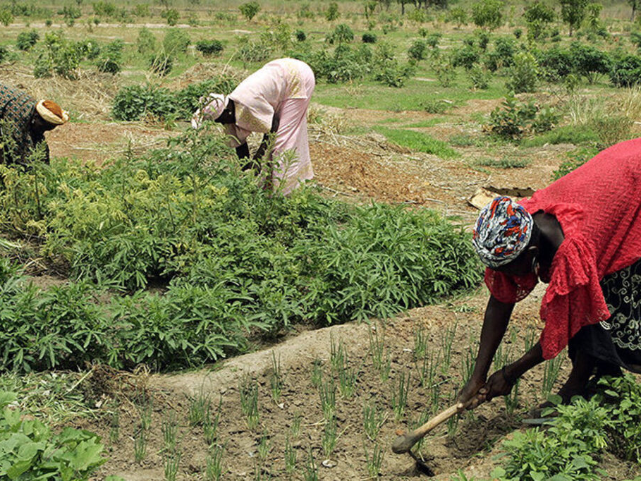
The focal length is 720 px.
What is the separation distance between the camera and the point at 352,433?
355 cm

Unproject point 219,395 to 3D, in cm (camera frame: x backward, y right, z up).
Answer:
(-366, -51, -79)

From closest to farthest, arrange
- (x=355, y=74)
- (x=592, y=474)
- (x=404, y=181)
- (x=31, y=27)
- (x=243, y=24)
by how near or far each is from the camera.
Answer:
(x=592, y=474)
(x=404, y=181)
(x=355, y=74)
(x=31, y=27)
(x=243, y=24)

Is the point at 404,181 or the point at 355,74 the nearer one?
the point at 404,181

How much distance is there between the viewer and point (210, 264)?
4369 millimetres

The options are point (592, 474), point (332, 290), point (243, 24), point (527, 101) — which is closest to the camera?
point (592, 474)

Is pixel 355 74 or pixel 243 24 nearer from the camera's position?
pixel 355 74

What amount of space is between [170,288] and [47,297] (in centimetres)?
72

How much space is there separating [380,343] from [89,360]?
1611 millimetres

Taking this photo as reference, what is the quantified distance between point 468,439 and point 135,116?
329 inches

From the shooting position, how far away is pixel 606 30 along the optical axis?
126ft

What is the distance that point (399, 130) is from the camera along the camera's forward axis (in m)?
11.2

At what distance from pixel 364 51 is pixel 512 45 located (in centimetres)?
555

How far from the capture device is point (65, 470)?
7.72 feet

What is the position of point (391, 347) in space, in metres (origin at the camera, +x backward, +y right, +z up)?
(-4.19, 0.40, -0.62)

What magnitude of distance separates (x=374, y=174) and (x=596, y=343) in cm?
511

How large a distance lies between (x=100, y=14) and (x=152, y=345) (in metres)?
37.8

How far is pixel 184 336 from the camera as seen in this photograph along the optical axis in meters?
3.81

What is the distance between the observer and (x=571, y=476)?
2662 mm

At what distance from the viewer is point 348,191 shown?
7353 millimetres

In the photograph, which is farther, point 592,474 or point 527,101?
point 527,101

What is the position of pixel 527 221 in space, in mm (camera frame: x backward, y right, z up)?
(-2638, 743, 67)

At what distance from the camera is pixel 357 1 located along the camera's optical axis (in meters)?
62.3
